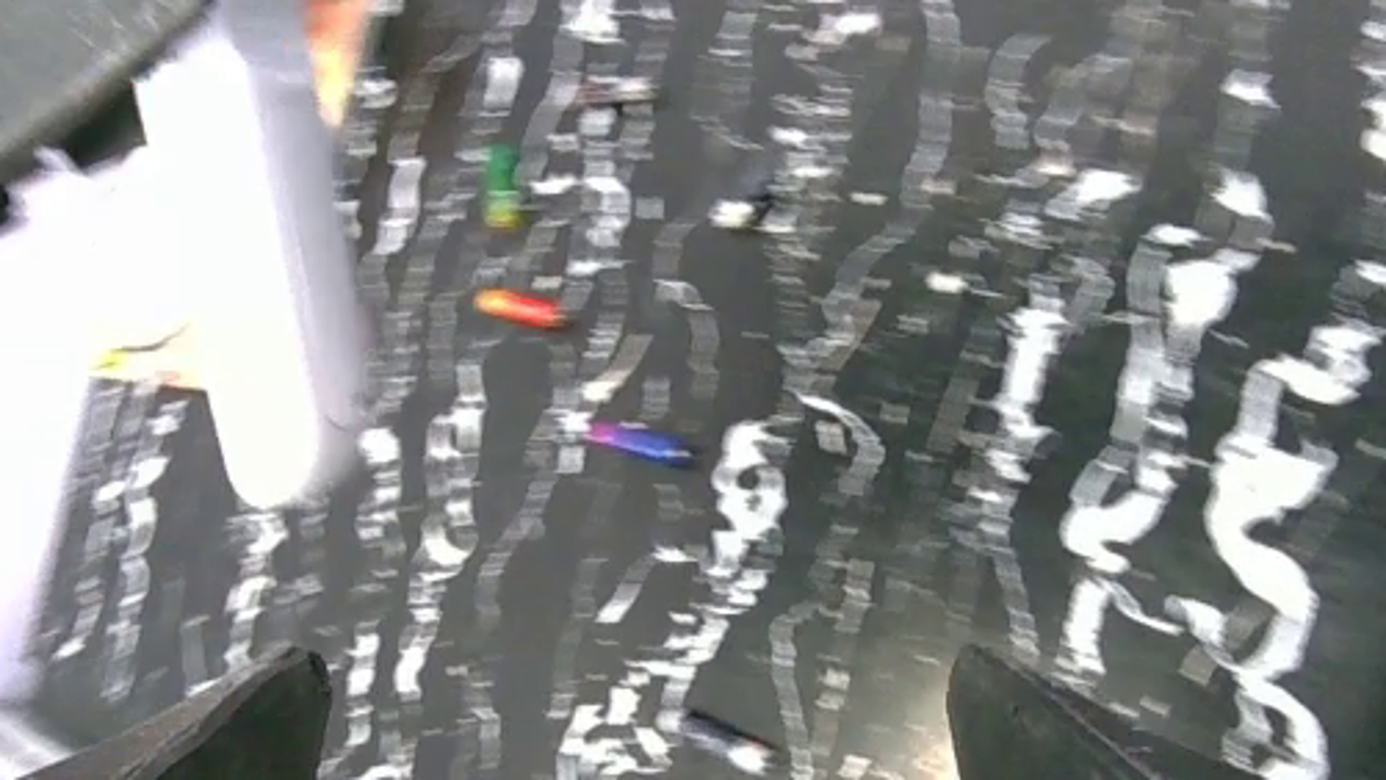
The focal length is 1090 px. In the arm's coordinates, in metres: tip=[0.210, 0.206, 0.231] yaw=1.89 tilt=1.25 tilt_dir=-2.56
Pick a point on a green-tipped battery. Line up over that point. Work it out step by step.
Green-tipped battery: at (504, 206)
Going straight down, the gripper lands at: (1116, 767)
Offset right in the picture ≈ -0.229 m
Offset up in the picture ≈ 0.264 m
Picture right, in the arm's axes = (cos(yaw), sin(yaw)) = (cos(1.89), sin(1.89)) = (-0.314, 0.949)
Picture up, in the arm's axes = (-sin(yaw), cos(yaw)) = (-0.949, -0.314)
Move = offset right * picture right + offset up * picture up = -0.229 * (-0.314, 0.949) + 0.264 * (-0.949, -0.314) = (-0.179, -0.300) m
Goal = tip + move = (0.210, 0.206) + (-0.179, -0.300) = (0.031, -0.094) m
Length of the move = sqrt((-0.179)^2 + (-0.300)^2) = 0.349 m
Lined up before the move (within 0.02 m)? 0.349 >= 0.02, so no
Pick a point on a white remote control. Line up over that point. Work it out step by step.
White remote control: at (233, 123)
Going straight down, the gripper lands at: (1116, 767)
Offset right in the picture ≈ -0.055 m
Offset up in the picture ≈ 0.094 m
Picture right, in the arm's axes = (cos(yaw), sin(yaw)) = (cos(1.89), sin(1.89)) = (-0.314, 0.949)
Picture up, in the arm's axes = (-sin(yaw), cos(yaw)) = (-0.949, -0.314)
Move = offset right * picture right + offset up * picture up = -0.055 * (-0.314, 0.949) + 0.094 * (-0.949, -0.314) = (-0.072, -0.082) m
Goal = tip + move = (0.210, 0.206) + (-0.072, -0.082) = (0.138, 0.124) m
Length of the move = sqrt((-0.072)^2 + (-0.082)^2) = 0.109 m
Lined up before the move (within 0.02 m)? 0.109 >= 0.02, so no
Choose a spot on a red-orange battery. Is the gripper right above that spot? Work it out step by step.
Red-orange battery: at (535, 311)
Going straight down, the gripper lands at: (1116, 767)
Offset right in the picture ≈ -0.213 m
Offset up in the picture ≈ 0.206 m
Picture right, in the arm's axes = (cos(yaw), sin(yaw)) = (cos(1.89), sin(1.89)) = (-0.314, 0.949)
Picture up, in the arm's axes = (-sin(yaw), cos(yaw)) = (-0.949, -0.314)
Move = offset right * picture right + offset up * picture up = -0.213 * (-0.314, 0.949) + 0.206 * (-0.949, -0.314) = (-0.129, -0.267) m
Goal = tip + move = (0.210, 0.206) + (-0.129, -0.267) = (0.081, -0.061) m
Length of the move = sqrt((-0.129)^2 + (-0.267)^2) = 0.297 m
Lined up (within 0.02 m)? 0.297 >= 0.02, so no
